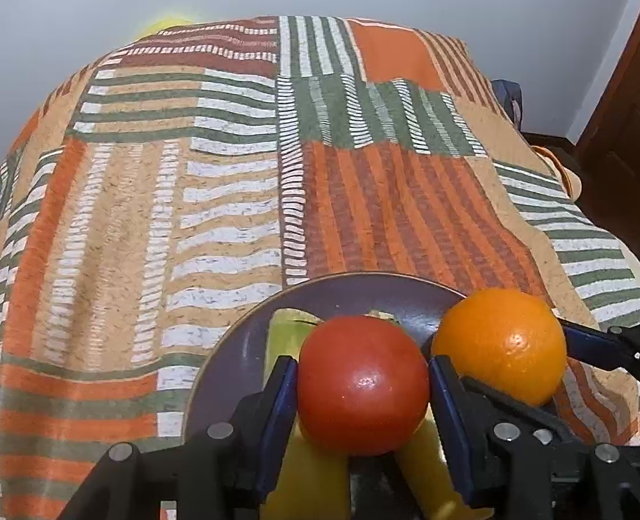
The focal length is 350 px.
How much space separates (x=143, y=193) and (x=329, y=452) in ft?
0.740

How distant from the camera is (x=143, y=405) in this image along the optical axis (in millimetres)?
157

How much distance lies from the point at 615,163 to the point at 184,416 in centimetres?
220.8

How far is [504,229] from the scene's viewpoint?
10.36 inches

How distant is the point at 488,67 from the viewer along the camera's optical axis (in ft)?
4.082

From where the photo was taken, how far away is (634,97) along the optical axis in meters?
1.147

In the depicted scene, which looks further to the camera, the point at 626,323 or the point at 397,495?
the point at 626,323

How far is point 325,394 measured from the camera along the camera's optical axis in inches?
3.96

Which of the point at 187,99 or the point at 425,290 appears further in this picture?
the point at 187,99

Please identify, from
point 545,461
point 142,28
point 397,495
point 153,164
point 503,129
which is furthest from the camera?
point 142,28

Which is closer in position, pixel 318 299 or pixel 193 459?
pixel 193 459

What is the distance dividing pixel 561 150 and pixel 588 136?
21.5cm

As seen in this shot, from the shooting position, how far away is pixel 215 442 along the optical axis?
7.2cm

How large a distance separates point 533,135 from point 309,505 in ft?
6.930

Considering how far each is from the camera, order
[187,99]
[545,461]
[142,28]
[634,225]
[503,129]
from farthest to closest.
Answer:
[634,225] > [142,28] > [503,129] > [187,99] > [545,461]

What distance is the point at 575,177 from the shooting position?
0.387m

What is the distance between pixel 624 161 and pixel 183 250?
2.138 metres

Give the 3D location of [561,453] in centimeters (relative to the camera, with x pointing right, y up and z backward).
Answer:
(5.6, -4.7, -5.9)

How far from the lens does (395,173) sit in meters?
0.283

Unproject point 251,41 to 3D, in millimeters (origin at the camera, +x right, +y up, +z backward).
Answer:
(-92, 264, -361)

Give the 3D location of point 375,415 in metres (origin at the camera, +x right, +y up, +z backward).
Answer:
(0.016, -0.046, -0.096)

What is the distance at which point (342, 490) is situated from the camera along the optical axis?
11.8cm
